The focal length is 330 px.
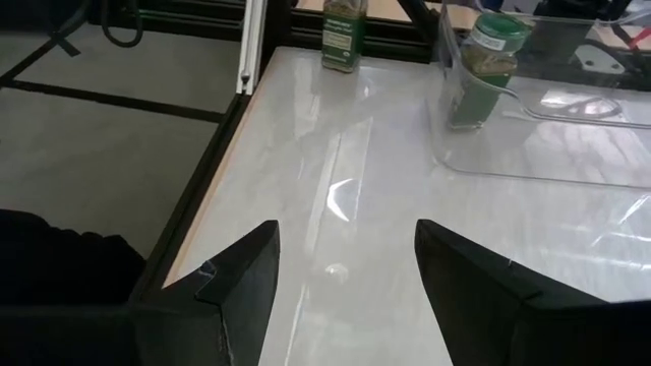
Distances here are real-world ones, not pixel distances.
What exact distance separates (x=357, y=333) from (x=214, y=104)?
1569mm

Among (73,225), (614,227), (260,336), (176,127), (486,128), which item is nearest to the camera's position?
(260,336)

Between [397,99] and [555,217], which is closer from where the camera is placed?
[555,217]

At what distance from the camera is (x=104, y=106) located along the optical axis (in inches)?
62.66

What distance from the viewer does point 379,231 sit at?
0.29 m

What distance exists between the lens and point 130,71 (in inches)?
69.44

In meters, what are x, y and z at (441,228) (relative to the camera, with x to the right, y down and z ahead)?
(0.035, 0.014, 0.099)

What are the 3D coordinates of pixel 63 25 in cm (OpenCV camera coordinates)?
(-162.1, -96.8, 204.3)

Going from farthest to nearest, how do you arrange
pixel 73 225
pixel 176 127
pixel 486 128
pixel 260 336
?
1. pixel 176 127
2. pixel 73 225
3. pixel 486 128
4. pixel 260 336

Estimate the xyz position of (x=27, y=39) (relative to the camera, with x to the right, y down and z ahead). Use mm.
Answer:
(-1744, -839, 1938)

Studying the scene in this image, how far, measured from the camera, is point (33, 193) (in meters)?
1.27

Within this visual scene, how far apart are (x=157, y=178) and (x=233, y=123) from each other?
3.701 feet

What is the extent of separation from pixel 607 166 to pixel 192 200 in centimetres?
41.6

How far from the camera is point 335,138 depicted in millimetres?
353

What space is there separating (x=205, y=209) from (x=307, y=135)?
129mm

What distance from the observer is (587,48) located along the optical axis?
395mm

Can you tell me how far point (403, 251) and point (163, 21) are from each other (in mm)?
456

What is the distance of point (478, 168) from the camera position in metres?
0.33

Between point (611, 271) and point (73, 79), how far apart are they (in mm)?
2199

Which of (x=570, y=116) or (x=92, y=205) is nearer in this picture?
(x=570, y=116)

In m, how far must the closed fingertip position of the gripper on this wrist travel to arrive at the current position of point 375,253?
0.17

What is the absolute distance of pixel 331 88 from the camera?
404mm

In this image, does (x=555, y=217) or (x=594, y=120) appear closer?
(x=555, y=217)

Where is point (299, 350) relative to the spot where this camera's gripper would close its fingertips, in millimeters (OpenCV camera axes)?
(-28, 98, 119)

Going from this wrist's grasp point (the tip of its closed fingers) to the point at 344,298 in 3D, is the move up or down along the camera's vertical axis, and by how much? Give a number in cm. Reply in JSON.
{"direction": "down", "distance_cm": 7.0}

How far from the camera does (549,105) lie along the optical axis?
0.40 m

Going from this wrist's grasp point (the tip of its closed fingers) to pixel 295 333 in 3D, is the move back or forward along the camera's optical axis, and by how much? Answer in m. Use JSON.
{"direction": "forward", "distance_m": 0.125}
